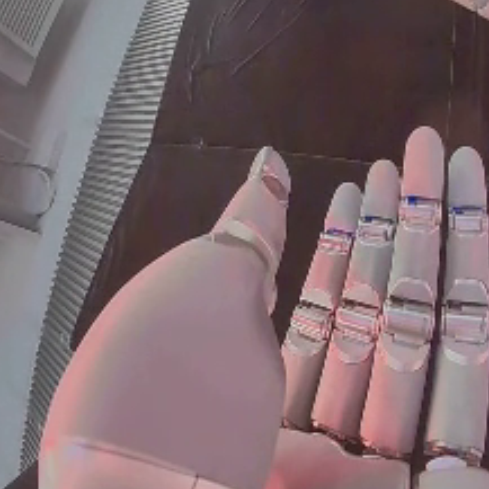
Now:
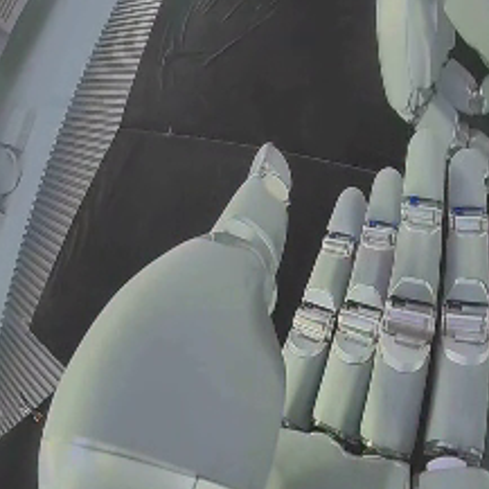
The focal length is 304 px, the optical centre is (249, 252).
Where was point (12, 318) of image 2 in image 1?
[50, 335]
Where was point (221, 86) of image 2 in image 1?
[252, 94]
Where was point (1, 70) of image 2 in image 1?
[30, 94]
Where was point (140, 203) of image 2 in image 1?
[176, 217]
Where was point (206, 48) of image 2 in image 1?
[233, 57]
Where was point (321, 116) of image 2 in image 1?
[355, 117]
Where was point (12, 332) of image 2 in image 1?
[51, 348]
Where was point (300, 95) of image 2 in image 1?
[333, 98]
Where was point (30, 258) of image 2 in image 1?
[67, 275]
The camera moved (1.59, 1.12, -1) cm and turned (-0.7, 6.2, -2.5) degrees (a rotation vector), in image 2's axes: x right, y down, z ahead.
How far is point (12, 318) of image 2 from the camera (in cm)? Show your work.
In image 1: (50, 335)
Lens distortion: too large to triangulate
Estimated depth ~ 120.5 cm
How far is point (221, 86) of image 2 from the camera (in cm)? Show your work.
In image 1: (252, 94)
Lens distortion: too large to triangulate
Estimated depth ~ 90.6 cm
